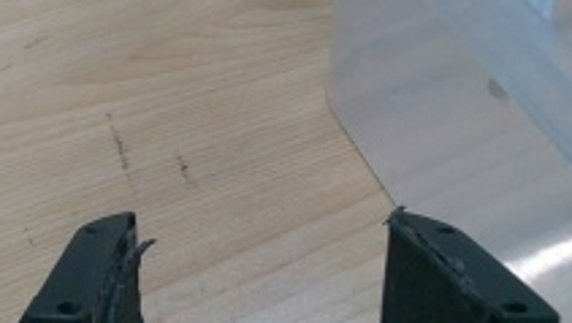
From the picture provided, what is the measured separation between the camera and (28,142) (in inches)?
9.10

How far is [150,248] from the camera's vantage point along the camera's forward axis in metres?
0.207

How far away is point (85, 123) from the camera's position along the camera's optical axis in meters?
0.236

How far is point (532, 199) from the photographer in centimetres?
15.7

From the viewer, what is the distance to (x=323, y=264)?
204 millimetres

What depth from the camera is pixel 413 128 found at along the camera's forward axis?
18.8 centimetres

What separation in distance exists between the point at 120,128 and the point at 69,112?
0.082ft

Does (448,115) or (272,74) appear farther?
(272,74)

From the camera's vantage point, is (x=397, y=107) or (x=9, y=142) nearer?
(x=397, y=107)

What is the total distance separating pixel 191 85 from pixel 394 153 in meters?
0.091

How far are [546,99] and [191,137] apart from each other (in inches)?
5.59

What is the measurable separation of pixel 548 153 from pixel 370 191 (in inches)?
3.28

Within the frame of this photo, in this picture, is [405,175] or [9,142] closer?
[405,175]

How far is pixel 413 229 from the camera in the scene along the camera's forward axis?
0.099 m

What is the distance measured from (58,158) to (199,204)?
0.062m

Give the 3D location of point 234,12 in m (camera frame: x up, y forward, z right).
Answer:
(0.066, 0.270, -0.024)

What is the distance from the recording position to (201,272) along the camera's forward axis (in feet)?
0.662

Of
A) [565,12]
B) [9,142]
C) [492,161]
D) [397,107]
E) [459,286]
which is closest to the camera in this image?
[459,286]

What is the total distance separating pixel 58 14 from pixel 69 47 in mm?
22

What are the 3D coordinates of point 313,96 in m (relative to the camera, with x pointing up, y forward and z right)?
(0.025, 0.244, 0.010)

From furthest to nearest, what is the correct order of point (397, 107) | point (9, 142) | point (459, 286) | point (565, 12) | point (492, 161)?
1. point (565, 12)
2. point (9, 142)
3. point (397, 107)
4. point (492, 161)
5. point (459, 286)

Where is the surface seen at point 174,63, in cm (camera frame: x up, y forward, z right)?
(4.2, 25.4, -4.8)

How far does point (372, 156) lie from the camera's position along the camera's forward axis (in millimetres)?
221
